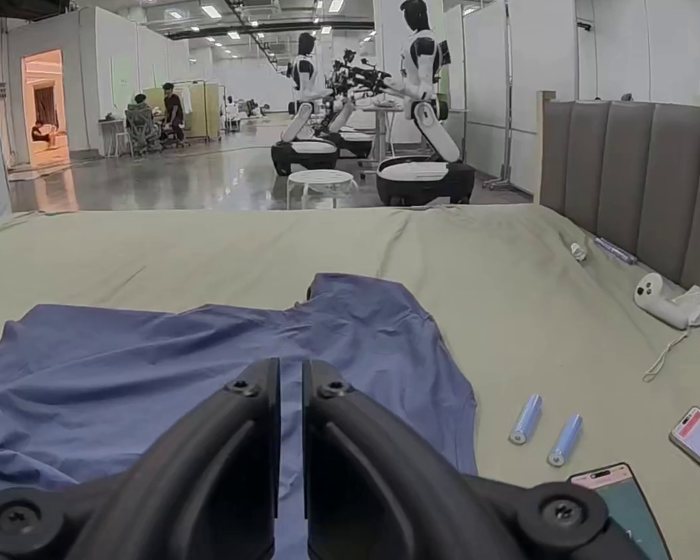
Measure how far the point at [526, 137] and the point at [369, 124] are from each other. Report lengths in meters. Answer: 3.025 meters
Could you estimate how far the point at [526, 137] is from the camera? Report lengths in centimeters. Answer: 295.2 centimeters
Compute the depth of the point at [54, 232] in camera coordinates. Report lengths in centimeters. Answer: 86.7 centimeters
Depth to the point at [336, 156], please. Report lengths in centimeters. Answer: 393.2 centimeters
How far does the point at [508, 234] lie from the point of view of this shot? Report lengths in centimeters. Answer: 92.9 centimeters
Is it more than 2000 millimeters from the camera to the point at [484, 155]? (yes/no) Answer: yes
